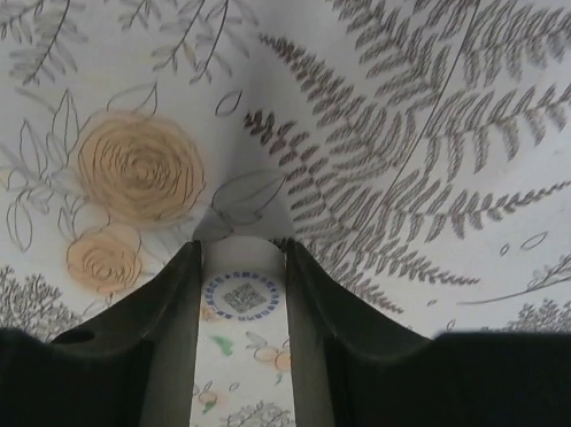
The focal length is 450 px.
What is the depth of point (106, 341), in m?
0.070
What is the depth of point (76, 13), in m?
0.115
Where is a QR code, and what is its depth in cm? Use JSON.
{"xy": [242, 299], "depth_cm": 14.4}
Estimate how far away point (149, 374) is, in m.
0.061
